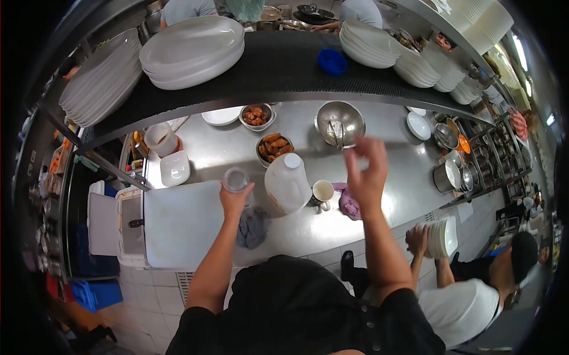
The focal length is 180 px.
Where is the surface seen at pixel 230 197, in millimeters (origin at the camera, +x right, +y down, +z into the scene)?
(-179, 53, 515)

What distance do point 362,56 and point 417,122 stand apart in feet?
3.311

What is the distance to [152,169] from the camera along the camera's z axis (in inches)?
28.44

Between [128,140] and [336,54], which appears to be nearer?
[336,54]

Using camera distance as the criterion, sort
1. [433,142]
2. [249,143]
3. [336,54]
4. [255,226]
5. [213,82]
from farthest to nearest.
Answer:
[433,142] → [249,143] → [255,226] → [336,54] → [213,82]

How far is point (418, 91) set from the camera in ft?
1.354

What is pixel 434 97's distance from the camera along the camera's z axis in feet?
1.400

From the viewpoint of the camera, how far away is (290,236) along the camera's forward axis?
687 millimetres

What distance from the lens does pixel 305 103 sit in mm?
1031

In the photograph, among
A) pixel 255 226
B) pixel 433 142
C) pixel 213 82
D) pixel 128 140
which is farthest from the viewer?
pixel 433 142

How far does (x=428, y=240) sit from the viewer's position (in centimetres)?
54.8

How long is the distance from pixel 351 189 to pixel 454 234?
67.9cm

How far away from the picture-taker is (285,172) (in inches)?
19.67

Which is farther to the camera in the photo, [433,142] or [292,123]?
[433,142]

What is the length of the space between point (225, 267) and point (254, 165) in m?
0.515

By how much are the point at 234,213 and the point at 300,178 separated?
0.218 meters

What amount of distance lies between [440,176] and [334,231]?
0.816 metres

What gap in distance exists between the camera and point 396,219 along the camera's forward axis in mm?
805

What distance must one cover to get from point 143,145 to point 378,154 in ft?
3.179

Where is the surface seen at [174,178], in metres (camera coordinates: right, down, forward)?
(-0.511, -0.007, 0.679)

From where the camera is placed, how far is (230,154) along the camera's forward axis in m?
0.792

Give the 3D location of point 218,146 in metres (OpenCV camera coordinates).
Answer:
(-0.342, -0.152, 0.790)

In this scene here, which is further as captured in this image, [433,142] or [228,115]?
[433,142]
